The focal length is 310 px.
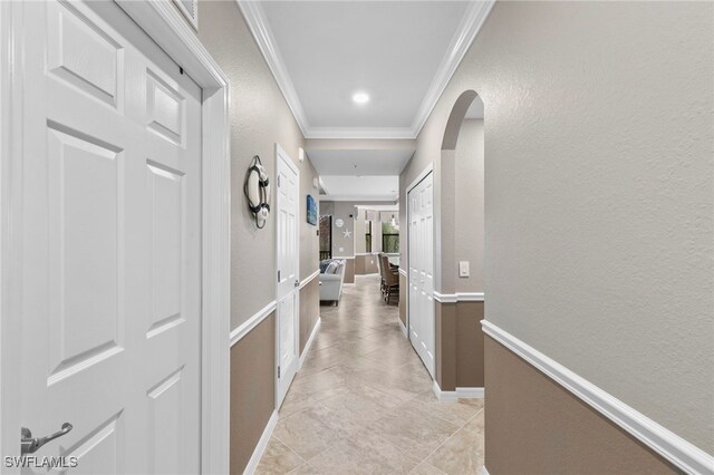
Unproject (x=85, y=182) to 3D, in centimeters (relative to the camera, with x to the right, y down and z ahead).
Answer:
(-70, -14, 80)

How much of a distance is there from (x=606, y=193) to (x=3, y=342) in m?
1.45

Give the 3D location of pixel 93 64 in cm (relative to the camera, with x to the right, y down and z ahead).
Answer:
(-70, -46, 82)

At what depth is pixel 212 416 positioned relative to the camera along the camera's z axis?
134cm

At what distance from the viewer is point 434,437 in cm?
214

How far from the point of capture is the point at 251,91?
181 centimetres

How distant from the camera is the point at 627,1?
812mm

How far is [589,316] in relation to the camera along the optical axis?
96cm

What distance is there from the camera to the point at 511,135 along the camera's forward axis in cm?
143

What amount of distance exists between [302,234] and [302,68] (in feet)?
5.87

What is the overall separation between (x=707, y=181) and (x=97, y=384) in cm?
153

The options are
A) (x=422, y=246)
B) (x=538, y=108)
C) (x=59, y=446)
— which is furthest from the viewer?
(x=422, y=246)

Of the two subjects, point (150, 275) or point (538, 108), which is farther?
point (538, 108)

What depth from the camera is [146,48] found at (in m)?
1.01

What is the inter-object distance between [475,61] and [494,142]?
0.60 m

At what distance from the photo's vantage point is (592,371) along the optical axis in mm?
946

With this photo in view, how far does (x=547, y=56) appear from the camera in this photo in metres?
1.15

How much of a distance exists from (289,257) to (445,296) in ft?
4.71

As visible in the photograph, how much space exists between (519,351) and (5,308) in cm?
161

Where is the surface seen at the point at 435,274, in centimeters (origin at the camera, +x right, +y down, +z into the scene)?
(71, 34, 278)

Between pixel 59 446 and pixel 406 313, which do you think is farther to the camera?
pixel 406 313

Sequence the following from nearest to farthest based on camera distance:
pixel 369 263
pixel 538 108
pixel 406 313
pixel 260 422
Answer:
pixel 538 108 < pixel 260 422 < pixel 406 313 < pixel 369 263

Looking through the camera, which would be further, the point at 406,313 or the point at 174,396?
the point at 406,313
